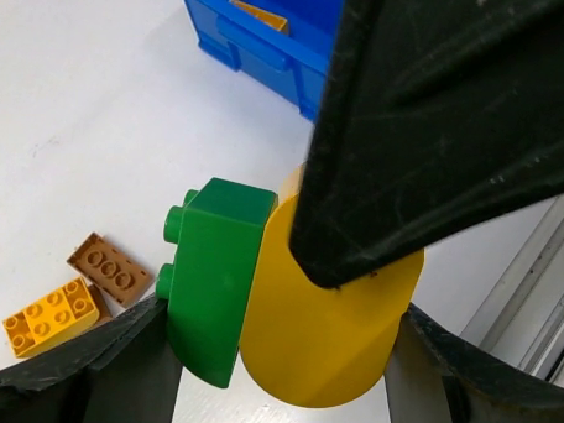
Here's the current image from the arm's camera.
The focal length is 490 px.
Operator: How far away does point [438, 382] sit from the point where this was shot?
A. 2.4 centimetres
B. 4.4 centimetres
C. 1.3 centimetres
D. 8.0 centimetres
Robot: D
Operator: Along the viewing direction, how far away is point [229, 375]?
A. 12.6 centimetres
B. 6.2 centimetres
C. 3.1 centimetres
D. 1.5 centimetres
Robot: A
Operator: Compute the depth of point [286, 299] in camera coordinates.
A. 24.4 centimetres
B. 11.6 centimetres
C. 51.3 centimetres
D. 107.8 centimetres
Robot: B
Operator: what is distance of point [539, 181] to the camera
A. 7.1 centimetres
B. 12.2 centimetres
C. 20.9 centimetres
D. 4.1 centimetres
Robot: A
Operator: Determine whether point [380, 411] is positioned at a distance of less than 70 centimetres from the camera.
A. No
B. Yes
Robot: B
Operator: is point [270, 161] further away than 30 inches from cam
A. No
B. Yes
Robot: A
